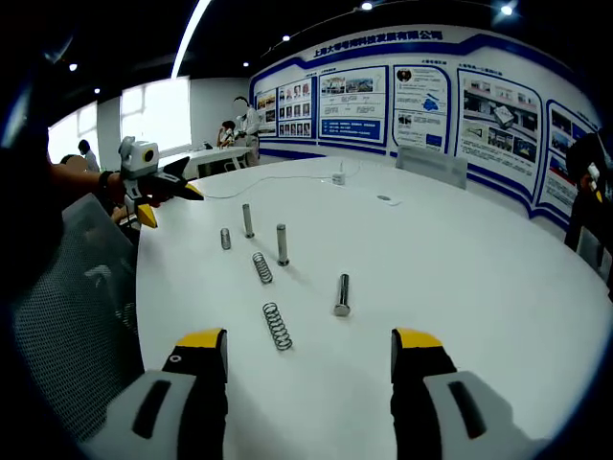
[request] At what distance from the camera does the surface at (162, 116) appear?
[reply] Estimated at 278 centimeters.
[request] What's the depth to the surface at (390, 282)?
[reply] About 24 centimeters.
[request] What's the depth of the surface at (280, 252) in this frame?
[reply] The camera is 27 centimeters from the surface at (280, 252).
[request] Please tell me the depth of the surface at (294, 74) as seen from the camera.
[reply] Close to 267 centimeters.
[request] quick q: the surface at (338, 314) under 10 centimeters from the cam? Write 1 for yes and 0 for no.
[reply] 0
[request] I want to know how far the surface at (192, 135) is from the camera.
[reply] Somewhere near 344 centimeters.
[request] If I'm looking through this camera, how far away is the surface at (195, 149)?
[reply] About 332 centimeters.
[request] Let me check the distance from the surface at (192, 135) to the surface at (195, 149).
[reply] approx 52 centimeters
